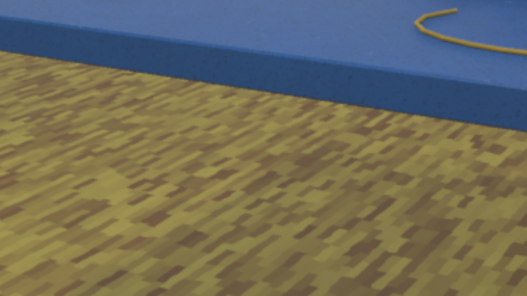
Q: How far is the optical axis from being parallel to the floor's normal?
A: 71°
